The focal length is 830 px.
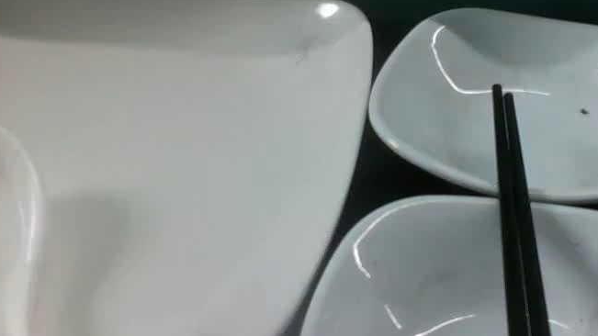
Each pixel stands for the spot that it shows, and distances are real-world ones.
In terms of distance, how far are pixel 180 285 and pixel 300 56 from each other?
14.1cm

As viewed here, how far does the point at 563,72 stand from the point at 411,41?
7.4 centimetres

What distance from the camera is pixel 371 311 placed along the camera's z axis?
270 mm

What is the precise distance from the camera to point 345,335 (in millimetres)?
260

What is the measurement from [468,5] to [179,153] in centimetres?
16.2

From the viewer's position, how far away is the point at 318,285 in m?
0.278

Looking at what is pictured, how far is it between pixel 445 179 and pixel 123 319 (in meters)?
0.121

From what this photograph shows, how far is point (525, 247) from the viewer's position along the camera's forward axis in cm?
28.0

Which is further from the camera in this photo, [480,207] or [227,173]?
[227,173]

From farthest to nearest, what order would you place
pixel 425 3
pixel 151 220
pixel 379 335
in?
pixel 425 3 → pixel 151 220 → pixel 379 335

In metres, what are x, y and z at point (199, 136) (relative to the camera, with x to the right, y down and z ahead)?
(-0.041, -0.013, 0.361)

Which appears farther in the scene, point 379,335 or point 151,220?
point 151,220

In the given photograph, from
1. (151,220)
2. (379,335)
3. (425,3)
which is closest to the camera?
(379,335)

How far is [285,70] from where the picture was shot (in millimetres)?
393

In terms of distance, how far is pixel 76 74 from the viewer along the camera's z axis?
398 mm

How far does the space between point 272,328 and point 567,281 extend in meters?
0.102

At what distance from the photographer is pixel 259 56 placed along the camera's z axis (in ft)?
1.317

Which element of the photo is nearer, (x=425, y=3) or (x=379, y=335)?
(x=379, y=335)

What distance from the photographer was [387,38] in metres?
0.412

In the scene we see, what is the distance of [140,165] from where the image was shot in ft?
1.143

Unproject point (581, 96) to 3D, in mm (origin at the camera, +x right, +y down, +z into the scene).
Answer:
(129, -33, 371)

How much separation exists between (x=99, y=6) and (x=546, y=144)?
228mm

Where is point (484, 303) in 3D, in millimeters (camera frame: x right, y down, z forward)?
(64, 47, 284)
